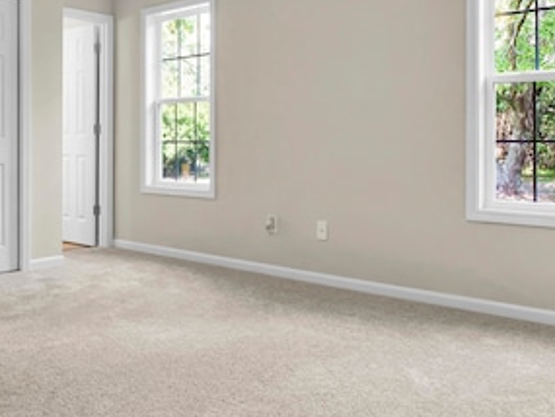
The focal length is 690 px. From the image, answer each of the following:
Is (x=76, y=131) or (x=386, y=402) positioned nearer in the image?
(x=386, y=402)

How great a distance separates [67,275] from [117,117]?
1.81 metres

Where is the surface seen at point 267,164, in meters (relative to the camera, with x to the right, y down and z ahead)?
(-0.08, -0.33, 5.17)

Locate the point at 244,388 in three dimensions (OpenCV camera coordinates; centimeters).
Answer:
(-14, 71, 280)

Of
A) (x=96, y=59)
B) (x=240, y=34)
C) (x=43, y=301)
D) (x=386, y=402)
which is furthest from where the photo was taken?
(x=96, y=59)

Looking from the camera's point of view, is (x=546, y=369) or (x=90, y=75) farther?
(x=90, y=75)

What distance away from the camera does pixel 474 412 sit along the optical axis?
2624mm

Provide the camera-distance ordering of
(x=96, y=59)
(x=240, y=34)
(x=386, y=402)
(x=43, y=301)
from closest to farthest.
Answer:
1. (x=386, y=402)
2. (x=43, y=301)
3. (x=240, y=34)
4. (x=96, y=59)

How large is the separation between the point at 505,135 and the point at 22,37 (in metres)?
3.48

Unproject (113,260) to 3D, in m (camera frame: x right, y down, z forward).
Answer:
(-1.36, 0.42, 5.66)

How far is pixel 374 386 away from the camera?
9.40 feet

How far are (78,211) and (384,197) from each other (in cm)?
328

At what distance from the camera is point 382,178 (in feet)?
14.8

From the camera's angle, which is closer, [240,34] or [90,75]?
[240,34]

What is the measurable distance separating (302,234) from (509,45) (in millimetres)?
1878

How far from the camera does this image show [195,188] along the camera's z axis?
573cm

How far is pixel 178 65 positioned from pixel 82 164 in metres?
1.41

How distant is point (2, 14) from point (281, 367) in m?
3.48

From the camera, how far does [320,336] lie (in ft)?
11.8

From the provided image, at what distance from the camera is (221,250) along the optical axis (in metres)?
5.52

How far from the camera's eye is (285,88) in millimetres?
4993

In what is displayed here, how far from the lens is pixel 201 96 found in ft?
18.6

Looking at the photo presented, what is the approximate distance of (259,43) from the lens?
16.8 ft
